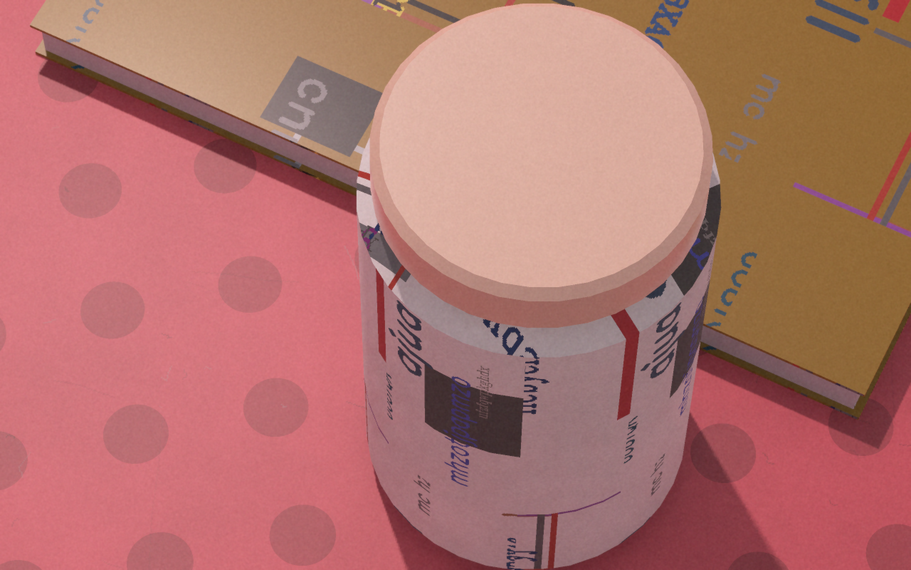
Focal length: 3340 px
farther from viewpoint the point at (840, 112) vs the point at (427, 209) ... point at (840, 112)
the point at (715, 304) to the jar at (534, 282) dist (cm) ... 13.9
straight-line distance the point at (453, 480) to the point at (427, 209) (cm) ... 8.9
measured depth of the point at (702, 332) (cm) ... 76.7
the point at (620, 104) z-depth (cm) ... 64.9
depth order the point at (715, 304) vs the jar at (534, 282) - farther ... point at (715, 304)
